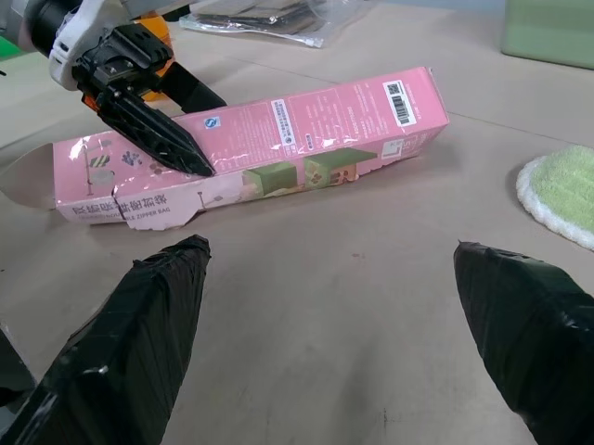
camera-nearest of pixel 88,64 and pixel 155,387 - Pixel 155,387
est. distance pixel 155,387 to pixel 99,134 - 0.22 metres
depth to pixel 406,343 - 0.17 metres
